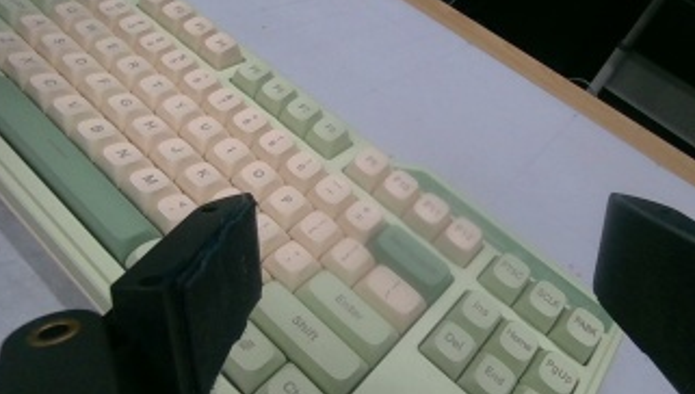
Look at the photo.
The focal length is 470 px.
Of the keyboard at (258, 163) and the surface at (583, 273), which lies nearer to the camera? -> The keyboard at (258, 163)
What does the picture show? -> A green and cream keyboard lies on a pale tabletop, seen from above between two black gripper fingers.
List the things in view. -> A keyboard, a pale table with a wood-coloured edge, and two black gripper fingers.
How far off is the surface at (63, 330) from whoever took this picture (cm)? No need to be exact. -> 7 cm
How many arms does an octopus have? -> Eight arms.
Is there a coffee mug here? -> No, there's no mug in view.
